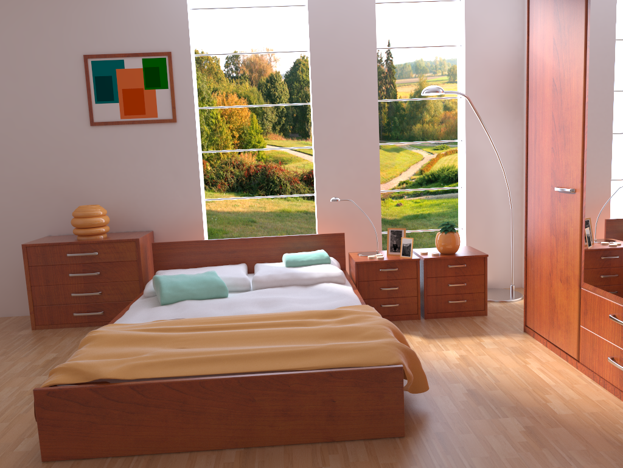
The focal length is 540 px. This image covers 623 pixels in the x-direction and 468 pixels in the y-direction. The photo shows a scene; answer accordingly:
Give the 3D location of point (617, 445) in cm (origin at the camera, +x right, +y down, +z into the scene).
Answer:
(115, 80, 203)

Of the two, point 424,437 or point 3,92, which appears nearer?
point 424,437

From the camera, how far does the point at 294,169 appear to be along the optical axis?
6277mm

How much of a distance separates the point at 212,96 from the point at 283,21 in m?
1.16

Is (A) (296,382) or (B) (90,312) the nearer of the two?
(A) (296,382)

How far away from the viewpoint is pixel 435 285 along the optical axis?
366 cm

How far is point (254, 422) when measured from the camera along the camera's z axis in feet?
6.95

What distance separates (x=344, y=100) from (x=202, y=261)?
5.35ft

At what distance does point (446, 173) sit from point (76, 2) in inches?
158

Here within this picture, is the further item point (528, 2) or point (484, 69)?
point (484, 69)

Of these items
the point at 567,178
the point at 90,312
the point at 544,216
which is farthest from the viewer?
the point at 90,312

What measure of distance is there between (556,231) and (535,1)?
128 cm

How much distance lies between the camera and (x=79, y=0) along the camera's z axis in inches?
156

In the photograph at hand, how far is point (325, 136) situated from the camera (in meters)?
4.18

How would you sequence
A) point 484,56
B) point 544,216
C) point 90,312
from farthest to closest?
point 484,56 > point 90,312 > point 544,216

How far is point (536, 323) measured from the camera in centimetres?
318

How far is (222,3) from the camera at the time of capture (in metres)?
5.96

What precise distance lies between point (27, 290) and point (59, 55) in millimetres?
1731

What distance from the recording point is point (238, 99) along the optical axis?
6.12 m

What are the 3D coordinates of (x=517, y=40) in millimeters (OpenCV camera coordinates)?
(1586, -1488, 4156)

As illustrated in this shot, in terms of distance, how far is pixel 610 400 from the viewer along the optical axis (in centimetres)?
239

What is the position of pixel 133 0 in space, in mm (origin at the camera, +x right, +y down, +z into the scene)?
(-1310, -1713, 3972)

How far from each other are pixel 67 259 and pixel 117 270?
36 centimetres
